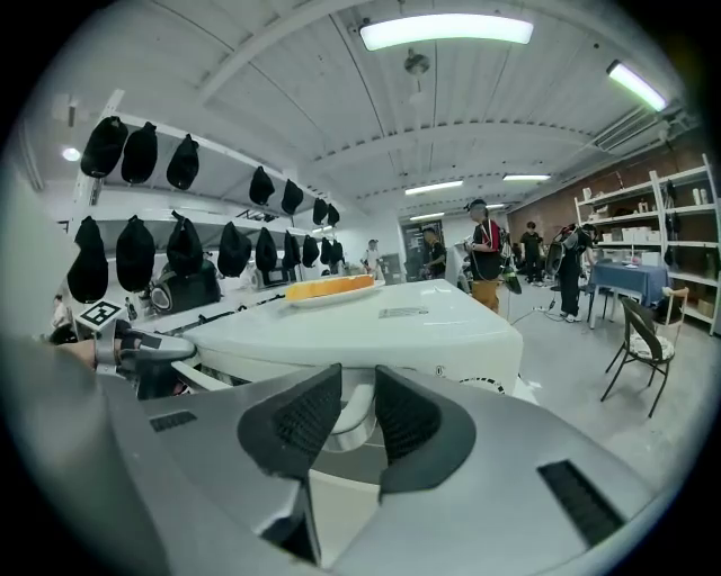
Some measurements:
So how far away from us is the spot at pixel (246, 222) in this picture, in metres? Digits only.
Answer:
0.832
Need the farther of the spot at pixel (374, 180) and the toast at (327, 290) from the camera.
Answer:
spot at pixel (374, 180)
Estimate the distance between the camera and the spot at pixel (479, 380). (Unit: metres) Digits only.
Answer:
0.107
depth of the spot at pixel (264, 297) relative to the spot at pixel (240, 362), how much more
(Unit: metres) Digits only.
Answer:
0.782
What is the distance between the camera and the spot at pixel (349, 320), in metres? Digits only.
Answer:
0.153
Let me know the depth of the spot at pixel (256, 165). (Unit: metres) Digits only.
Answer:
0.876
